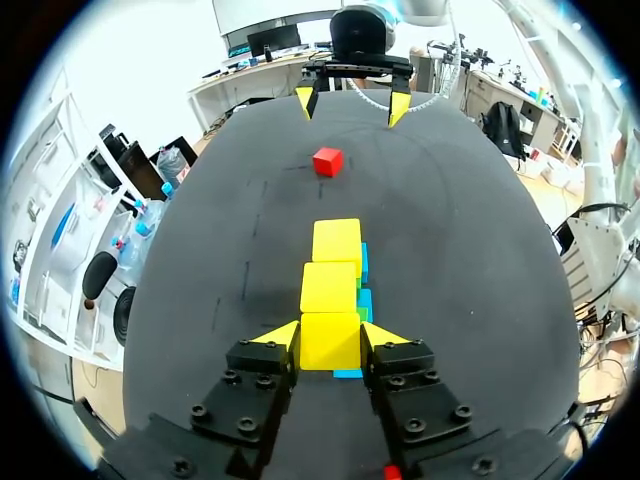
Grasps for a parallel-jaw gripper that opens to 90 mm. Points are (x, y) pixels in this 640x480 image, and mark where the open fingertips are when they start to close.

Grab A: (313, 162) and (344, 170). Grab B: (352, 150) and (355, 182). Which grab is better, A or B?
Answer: A

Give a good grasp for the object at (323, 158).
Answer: [[303, 164], [350, 175]]

